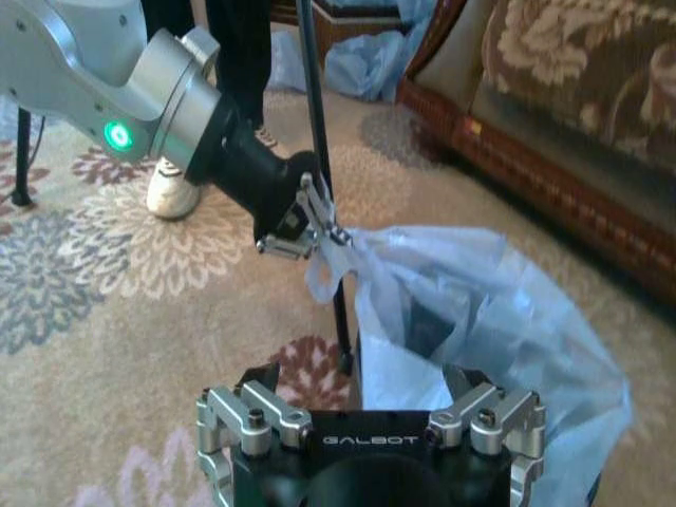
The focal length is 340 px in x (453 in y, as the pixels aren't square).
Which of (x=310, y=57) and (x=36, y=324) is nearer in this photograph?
(x=310, y=57)

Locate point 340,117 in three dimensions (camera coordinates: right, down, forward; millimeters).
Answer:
(-4, -404, 1279)

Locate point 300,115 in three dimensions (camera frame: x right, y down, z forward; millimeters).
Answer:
(-151, -404, 1258)

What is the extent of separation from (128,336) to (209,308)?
0.139 metres

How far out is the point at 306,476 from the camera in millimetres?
108

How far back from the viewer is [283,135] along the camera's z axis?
3.766ft

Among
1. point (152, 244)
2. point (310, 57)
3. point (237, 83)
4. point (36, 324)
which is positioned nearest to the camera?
point (310, 57)

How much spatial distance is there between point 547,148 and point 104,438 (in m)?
0.974

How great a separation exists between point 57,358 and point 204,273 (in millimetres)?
259

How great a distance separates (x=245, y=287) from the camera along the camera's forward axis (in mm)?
705

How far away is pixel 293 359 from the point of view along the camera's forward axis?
61.3cm

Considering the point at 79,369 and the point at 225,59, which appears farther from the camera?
the point at 225,59

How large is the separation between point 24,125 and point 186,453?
65.8cm

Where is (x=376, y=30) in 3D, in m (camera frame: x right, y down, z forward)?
(0.153, -0.763, 1.497)

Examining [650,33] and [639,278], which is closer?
[650,33]

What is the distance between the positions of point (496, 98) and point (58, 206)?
108.8 centimetres

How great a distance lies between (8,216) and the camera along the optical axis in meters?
0.763

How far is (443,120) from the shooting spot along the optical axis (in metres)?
1.004

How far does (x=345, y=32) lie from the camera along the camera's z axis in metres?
1.451

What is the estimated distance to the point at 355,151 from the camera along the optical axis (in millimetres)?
1134

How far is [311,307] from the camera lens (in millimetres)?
695

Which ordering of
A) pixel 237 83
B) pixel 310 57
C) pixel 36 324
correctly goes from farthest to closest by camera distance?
pixel 237 83 → pixel 36 324 → pixel 310 57

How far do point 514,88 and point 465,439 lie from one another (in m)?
0.796
